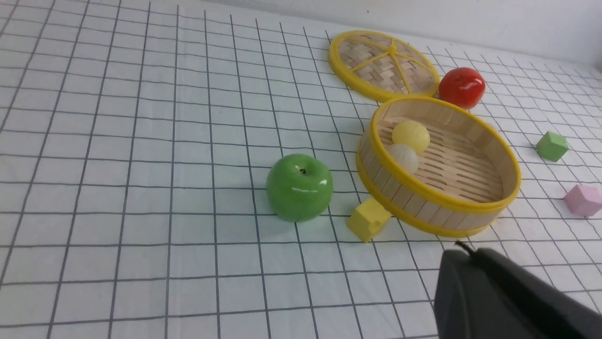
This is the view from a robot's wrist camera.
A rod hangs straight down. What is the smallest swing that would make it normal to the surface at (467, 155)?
2°
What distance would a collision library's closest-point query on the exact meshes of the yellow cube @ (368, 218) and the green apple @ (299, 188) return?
3.7 centimeters
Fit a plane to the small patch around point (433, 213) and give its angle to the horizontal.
90°
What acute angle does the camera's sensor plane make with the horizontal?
46°
